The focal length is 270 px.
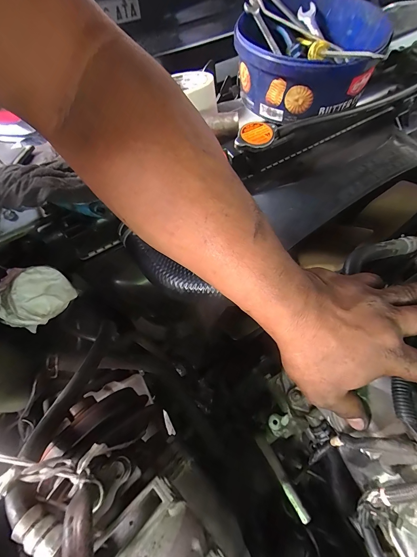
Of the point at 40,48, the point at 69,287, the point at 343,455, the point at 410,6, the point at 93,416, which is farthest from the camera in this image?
the point at 410,6

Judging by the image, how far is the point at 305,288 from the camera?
0.652 ft

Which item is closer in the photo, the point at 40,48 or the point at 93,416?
the point at 40,48

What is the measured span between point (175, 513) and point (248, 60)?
1.623ft

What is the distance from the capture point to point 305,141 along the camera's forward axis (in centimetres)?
38.5

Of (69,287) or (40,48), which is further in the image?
(69,287)

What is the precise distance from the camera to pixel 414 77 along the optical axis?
39.9cm

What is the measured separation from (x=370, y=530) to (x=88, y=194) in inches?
17.01

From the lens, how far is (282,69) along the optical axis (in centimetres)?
31.5

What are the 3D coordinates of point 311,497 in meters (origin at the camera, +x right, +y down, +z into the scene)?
(0.166, 0.349, 0.442)

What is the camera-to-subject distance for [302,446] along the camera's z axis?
430 mm

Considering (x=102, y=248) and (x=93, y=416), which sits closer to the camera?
(x=93, y=416)

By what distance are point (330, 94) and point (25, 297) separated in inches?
16.24

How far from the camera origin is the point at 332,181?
33.7 cm

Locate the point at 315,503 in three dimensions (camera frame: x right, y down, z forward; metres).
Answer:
(0.171, 0.355, 0.437)

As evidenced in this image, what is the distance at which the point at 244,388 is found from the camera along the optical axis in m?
0.497

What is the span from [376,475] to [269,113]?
45.6cm

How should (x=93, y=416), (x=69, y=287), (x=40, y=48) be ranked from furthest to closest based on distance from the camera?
(x=69, y=287), (x=93, y=416), (x=40, y=48)

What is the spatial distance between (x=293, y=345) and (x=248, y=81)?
0.365 meters

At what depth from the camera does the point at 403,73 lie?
38.9cm

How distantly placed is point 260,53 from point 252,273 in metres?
0.304

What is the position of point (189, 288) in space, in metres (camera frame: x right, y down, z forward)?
(-0.020, 0.010, 0.283)

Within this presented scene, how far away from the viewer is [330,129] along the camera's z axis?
0.385 m
